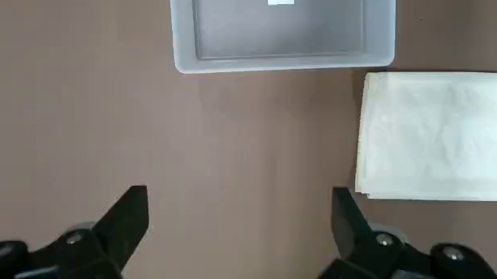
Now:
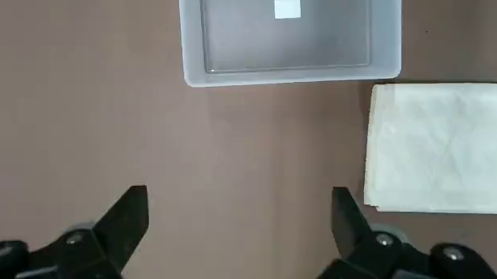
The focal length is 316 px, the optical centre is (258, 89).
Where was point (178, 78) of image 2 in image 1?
[169, 66]
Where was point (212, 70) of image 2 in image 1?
[204, 56]
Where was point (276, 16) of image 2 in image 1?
[270, 2]
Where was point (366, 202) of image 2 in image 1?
[357, 190]
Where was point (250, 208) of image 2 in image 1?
[242, 195]
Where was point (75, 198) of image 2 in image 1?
[65, 186]
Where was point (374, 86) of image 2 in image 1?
[368, 74]
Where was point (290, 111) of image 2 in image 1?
[283, 99]
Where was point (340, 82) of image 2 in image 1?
[334, 70]
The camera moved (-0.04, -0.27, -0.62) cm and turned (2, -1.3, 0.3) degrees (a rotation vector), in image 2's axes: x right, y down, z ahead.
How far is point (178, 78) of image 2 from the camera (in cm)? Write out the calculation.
Same point in image 1: (169, 66)
Lens distortion: small
Corrected for the turn = (169, 66) rotated by (-2, 1.3, -0.3) degrees = (177, 78)
Parallax in x = 177 - 178 = -1 px, too small to triangulate
Depth by eye ~ 57.7 cm
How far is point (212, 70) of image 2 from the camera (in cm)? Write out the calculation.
Same point in image 1: (204, 56)
Lens distortion: small
Corrected for the turn = (204, 56) rotated by (-2, 1.3, -0.3) degrees = (211, 67)
Parallax in y = 67 - 70 = -3 px, too small to triangulate
Depth by eye ~ 57.4 cm
